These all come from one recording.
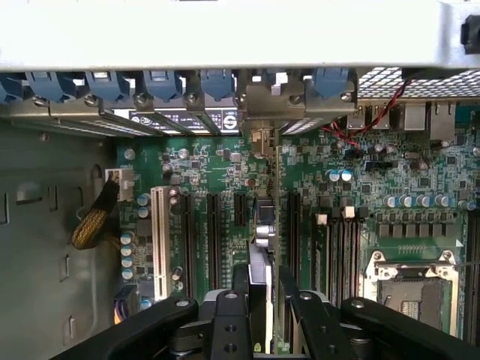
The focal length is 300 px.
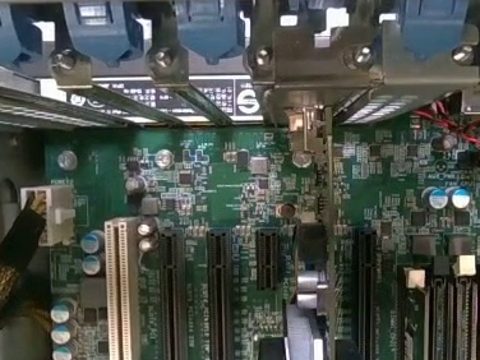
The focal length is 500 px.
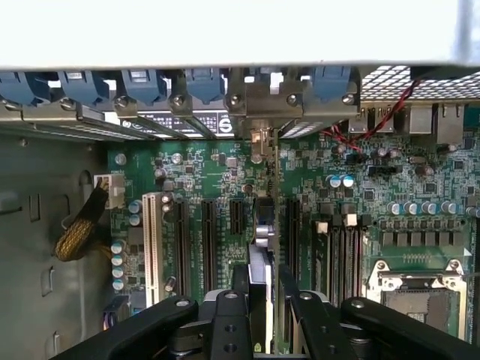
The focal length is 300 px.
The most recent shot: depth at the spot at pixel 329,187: 21.7cm
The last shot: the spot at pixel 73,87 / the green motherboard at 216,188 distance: 13.3cm
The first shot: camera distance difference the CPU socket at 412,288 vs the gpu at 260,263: 9.3cm
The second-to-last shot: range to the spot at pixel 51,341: 23.0cm
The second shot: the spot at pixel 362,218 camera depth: 21.1cm
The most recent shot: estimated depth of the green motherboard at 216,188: 21.8cm
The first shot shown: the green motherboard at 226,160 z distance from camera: 22.8cm
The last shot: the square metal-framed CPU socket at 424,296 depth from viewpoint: 22.0cm
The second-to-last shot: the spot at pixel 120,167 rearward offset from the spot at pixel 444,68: 11.8cm
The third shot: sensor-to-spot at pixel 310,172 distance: 21.7cm
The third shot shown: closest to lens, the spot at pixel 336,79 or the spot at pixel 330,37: The spot at pixel 330,37
